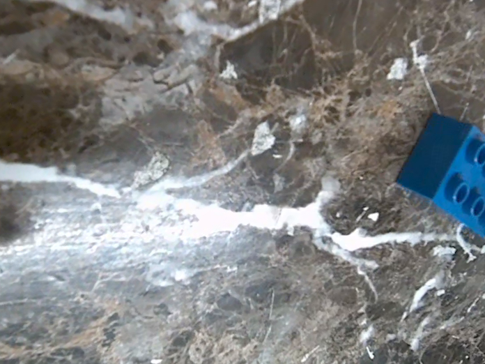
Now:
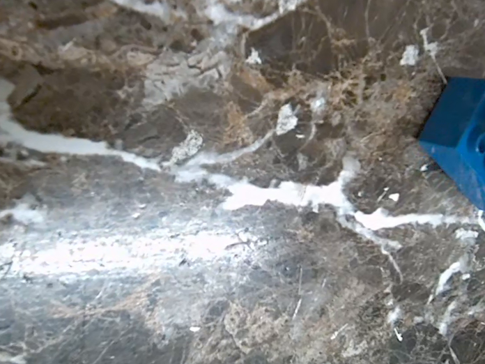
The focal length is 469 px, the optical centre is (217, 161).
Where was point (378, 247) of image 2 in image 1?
[354, 268]
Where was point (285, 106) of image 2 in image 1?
[262, 124]
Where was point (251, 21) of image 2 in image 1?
[228, 32]
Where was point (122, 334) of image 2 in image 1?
out of view
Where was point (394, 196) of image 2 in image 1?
[373, 215]
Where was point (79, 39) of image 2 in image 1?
[23, 50]
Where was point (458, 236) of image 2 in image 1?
[436, 253]
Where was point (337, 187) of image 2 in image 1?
[315, 209]
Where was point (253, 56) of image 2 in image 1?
[229, 70]
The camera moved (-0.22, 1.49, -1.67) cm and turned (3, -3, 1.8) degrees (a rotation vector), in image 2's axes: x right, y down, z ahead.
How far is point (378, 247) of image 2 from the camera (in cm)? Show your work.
Same point in image 1: (354, 268)
Lens distortion: small, but non-square pixels can throw off triangulation
Estimated depth ~ 21.3 cm
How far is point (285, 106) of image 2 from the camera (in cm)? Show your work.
Same point in image 1: (262, 124)
Lens distortion: small
Without the rotation = (262, 124) rotated by (-3, 3, -1.8) degrees = (286, 147)
Disparity in y = 147 - 106 = 41 px
Pixels from centre = 147 - 161 = -14 px
Depth = (focal length * move down - pixels from centre * move ahead) / disparity = (469 * 1.49 - (-14) * (-1.67)) / 41 = (698.81 - 23.38) / 41 = 675.43 / 41 = 16.5 cm
